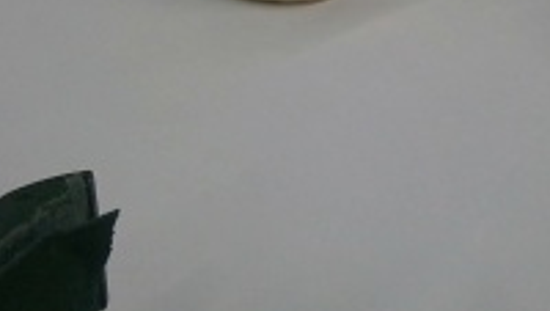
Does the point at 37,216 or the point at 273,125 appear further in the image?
the point at 273,125

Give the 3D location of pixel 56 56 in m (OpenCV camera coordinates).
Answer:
(-0.107, -0.049, 0.306)

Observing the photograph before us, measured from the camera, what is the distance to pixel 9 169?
242 millimetres

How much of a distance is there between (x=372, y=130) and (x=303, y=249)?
8.0cm

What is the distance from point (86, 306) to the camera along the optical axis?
82 millimetres

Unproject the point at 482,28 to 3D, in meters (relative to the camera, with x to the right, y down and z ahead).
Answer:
(0.129, -0.078, 0.357)

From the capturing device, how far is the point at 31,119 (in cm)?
26.6

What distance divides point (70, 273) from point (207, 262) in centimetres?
13.4

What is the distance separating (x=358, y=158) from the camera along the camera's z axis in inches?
10.11

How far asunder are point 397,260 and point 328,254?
2.5 centimetres

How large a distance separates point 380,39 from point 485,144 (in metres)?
0.10

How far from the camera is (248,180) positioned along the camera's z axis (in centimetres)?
24.4

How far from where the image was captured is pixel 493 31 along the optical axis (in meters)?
0.35

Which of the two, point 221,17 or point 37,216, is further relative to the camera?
point 221,17

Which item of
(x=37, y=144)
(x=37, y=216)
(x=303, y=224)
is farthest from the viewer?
(x=37, y=144)

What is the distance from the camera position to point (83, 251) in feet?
0.26

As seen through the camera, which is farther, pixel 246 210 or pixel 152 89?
pixel 152 89

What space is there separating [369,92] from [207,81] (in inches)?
3.16

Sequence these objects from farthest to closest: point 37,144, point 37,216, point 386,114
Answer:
1. point 386,114
2. point 37,144
3. point 37,216

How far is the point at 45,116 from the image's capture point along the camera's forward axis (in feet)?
0.88

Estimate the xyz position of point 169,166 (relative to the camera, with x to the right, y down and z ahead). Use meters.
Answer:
(-0.042, 0.004, 0.247)

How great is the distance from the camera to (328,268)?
8.29 inches

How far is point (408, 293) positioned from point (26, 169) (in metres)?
0.15
